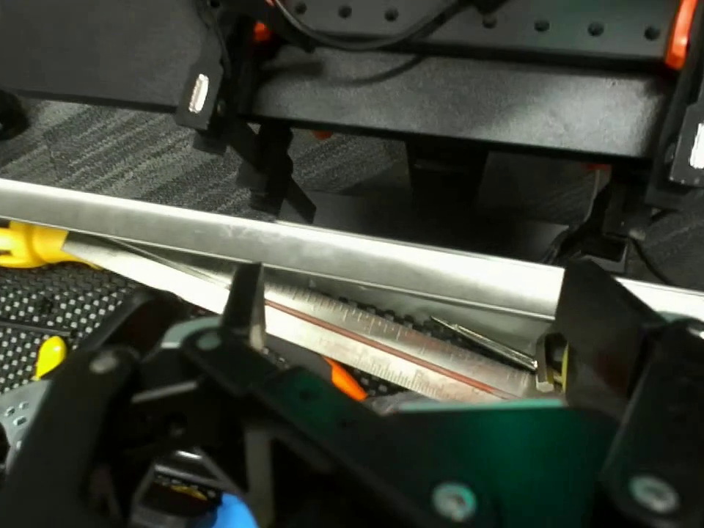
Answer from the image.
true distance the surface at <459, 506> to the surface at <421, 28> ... 11.9 inches
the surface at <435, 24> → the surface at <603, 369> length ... 9.9 inches
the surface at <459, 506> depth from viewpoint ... 2.7 inches
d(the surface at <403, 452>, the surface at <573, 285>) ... 3.7 inches
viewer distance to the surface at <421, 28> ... 12.5 inches
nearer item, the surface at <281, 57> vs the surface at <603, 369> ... the surface at <603, 369>
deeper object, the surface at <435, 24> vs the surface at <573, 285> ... the surface at <435, 24>
